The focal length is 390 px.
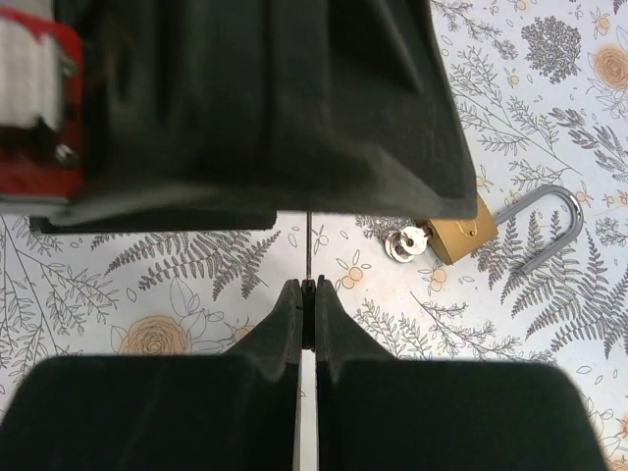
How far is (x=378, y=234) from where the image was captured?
0.268m

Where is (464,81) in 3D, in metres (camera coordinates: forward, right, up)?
(0.301, 0.118, 0.124)

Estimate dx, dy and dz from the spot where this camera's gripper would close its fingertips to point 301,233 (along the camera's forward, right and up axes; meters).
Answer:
(0.110, -0.007, 0.024)

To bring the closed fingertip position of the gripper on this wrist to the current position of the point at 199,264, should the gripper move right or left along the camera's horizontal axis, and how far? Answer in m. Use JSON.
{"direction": "left", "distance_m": 0.071}

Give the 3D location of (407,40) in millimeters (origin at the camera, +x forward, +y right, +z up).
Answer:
(65, 16, 34)

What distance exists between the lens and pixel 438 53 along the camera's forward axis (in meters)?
0.073

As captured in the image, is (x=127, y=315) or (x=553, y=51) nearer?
(x=127, y=315)

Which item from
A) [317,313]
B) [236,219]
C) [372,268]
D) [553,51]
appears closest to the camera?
[317,313]

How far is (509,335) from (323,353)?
23.9cm

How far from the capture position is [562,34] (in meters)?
0.326

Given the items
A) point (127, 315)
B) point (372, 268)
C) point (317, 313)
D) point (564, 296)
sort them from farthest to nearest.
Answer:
1. point (564, 296)
2. point (372, 268)
3. point (127, 315)
4. point (317, 313)

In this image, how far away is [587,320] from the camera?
28.4cm

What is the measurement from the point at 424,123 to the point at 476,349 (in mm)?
238

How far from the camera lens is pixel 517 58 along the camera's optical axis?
1.029ft

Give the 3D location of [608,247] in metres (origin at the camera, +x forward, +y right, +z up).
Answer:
(0.298, 0.230, -0.006)

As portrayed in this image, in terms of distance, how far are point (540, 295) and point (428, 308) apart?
8.9 cm

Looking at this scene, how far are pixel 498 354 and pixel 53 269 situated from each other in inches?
11.64

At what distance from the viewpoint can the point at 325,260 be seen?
10.18 inches

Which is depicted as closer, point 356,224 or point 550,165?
point 356,224

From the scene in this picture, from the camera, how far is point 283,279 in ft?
0.827

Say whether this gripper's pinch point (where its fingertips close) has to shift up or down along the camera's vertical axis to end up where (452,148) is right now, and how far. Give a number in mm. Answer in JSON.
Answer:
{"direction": "up", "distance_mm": 37}

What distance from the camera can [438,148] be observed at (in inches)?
2.89

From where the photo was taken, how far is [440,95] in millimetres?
74

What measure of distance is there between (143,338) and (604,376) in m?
0.322

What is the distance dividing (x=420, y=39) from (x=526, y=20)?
1.099 ft

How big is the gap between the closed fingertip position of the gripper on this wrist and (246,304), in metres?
0.107
